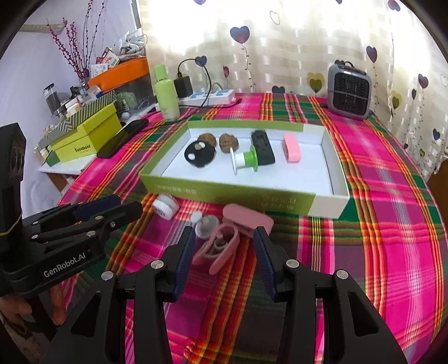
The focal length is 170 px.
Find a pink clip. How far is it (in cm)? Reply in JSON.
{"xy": [291, 148], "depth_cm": 21.4}
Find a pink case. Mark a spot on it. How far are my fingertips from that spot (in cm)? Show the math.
Where the fingertips would meet: pixel (224, 235), depth ≈ 12.9 cm
Pink case: pixel (246, 219), depth ≈ 15.1 cm
Ahead = object depth - fingertip depth = 15.1 - 12.9 = 2.2 cm
Right of the fingertips ≈ 2.0 cm
Down from the fingertips ≈ -0.9 cm
Total distance = √(ahead² + right² + down²) = √(2.2² + 2.0² + (-0.9)²) = 3.1 cm
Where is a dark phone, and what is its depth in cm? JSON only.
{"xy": [134, 126], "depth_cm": 40.0}
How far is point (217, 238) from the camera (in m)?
0.15
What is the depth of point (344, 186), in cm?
14.2
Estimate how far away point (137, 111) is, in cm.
55.4
